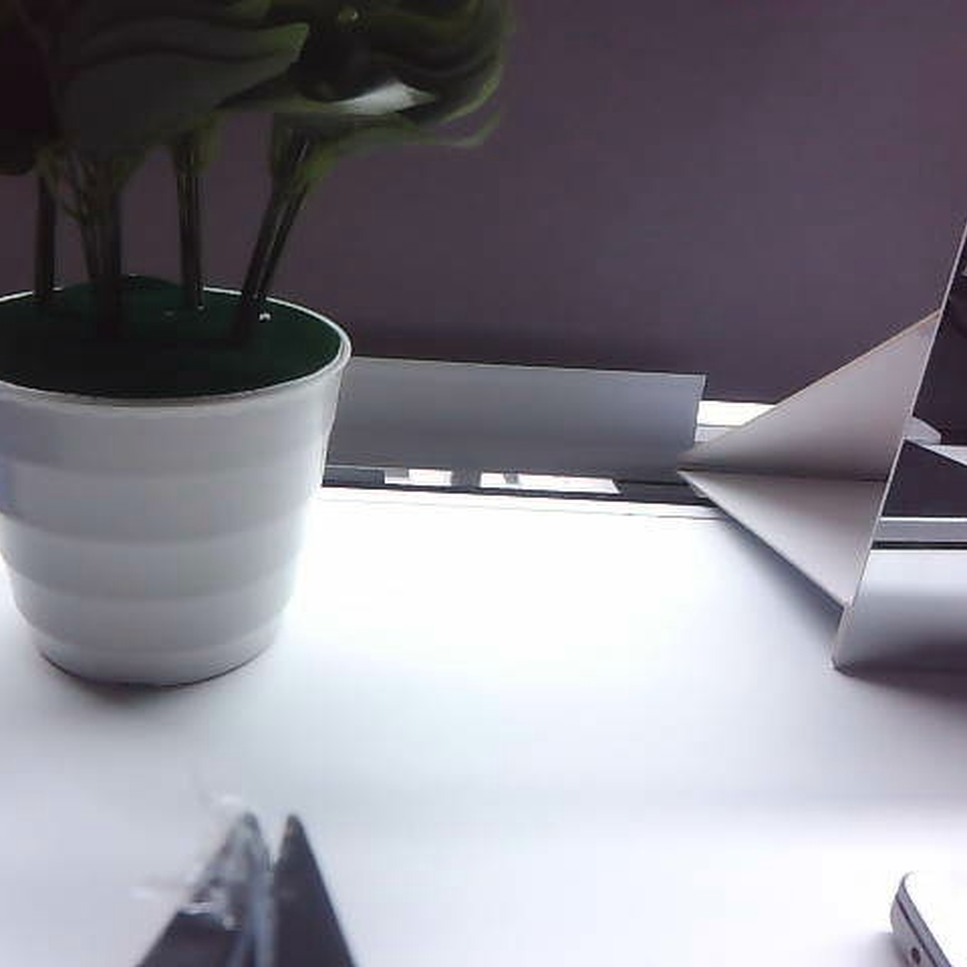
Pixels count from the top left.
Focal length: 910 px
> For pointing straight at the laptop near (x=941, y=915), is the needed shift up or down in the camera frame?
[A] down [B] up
[A]
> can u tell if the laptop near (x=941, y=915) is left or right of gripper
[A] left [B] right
[B]
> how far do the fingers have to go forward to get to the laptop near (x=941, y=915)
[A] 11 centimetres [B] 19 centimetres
[A]
